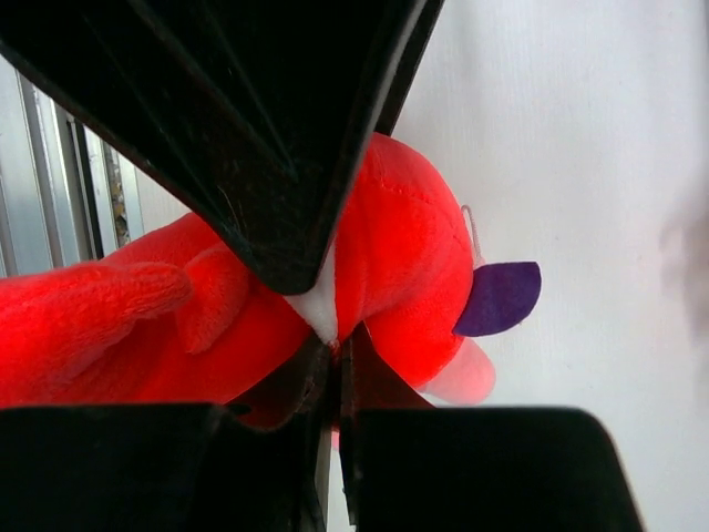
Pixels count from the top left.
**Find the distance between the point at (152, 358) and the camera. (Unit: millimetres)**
115 mm

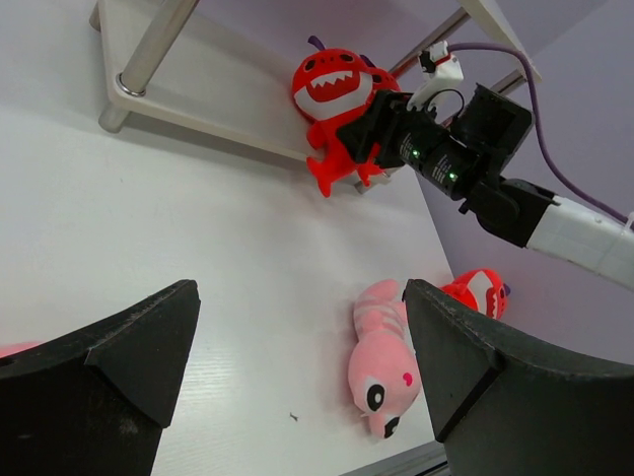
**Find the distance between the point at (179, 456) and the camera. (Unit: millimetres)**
341 mm

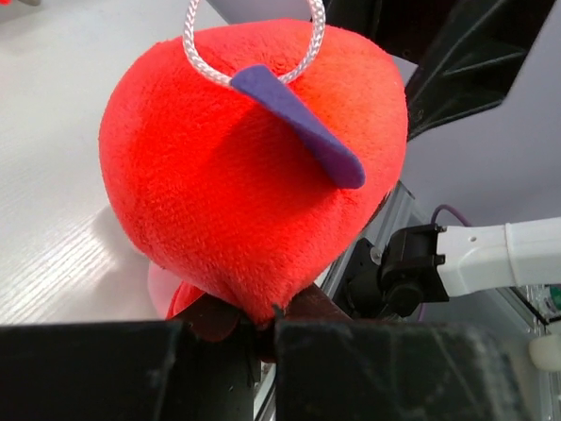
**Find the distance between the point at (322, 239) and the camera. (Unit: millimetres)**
95 mm

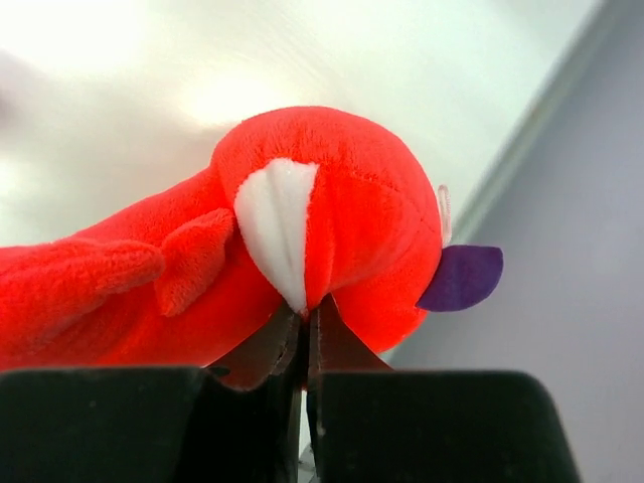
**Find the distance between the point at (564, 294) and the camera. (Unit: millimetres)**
275 mm

